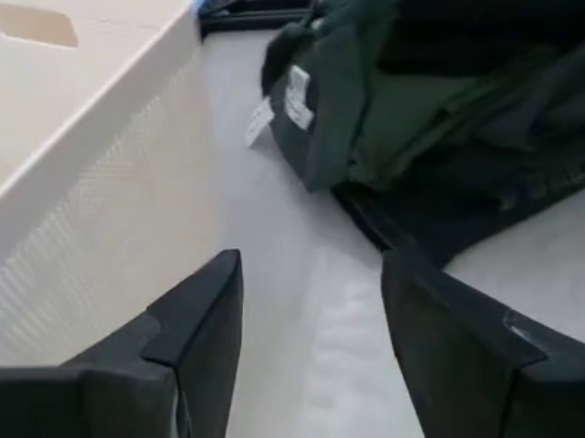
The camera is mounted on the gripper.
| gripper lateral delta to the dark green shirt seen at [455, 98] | Right 11.5 cm. |
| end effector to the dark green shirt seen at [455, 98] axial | 22.3 cm. |
